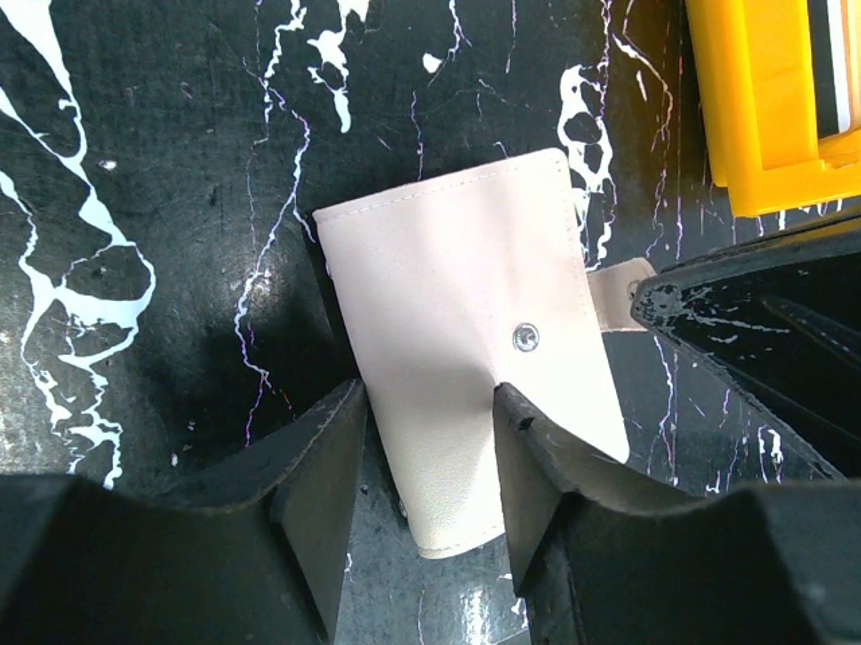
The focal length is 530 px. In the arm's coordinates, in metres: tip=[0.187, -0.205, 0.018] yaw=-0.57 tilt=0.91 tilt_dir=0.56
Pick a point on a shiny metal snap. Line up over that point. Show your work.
Shiny metal snap: pixel (525, 339)
Where the gripper would land: (425, 395)
Error right in the image ≈ 0.027 m
Error up in the image ≈ 0.016 m
Image right, in the arm's axes = (cos(yaw), sin(yaw)) = (cos(-0.57), sin(-0.57)) = (0.842, -0.540)
Image up, in the arm's axes = (-sin(yaw), cos(yaw)) = (0.540, 0.842)
Move = error right × image right + error up × image up = 0.027 × (0.842, -0.540) + 0.016 × (0.540, 0.842) = (0.031, -0.001) m
New position = tip + move = (0.187, -0.205) + (0.031, -0.001) = (0.218, -0.206) m
Length of the move = √(0.031² + (-0.001)²) = 0.031 m
Lined up to begin with (within 0.02 m)? 0.031 ≥ 0.02, so no
